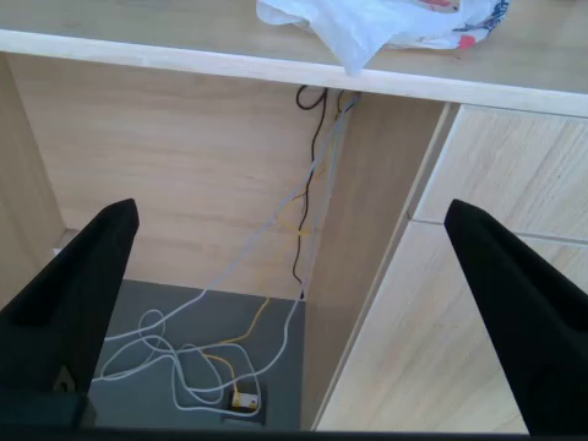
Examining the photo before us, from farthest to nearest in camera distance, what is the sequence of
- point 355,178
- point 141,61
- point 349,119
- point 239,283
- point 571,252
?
point 239,283, point 349,119, point 355,178, point 571,252, point 141,61

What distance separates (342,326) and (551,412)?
2.030ft

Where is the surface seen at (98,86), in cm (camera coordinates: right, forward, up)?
(-42.9, 88.4, 29.6)

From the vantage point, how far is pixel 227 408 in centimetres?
107.4

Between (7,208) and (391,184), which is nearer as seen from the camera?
(391,184)

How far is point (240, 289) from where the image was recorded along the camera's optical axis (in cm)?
130.5

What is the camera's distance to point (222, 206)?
1.09 m

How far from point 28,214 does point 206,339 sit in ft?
1.91

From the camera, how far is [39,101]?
35.81 inches

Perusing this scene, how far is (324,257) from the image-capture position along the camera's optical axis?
99.0 centimetres

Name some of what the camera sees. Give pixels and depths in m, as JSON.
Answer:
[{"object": "white shopping bag", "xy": [388, 25], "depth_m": 0.318}]

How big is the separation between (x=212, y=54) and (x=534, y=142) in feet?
0.96

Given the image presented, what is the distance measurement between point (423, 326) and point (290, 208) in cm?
54.3

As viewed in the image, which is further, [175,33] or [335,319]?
[335,319]

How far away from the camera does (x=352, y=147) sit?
79.0cm

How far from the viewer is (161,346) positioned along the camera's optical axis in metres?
1.16

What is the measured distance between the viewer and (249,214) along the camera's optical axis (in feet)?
3.61

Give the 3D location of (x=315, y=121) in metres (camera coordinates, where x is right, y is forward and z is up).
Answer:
(0.049, 0.920, 0.218)
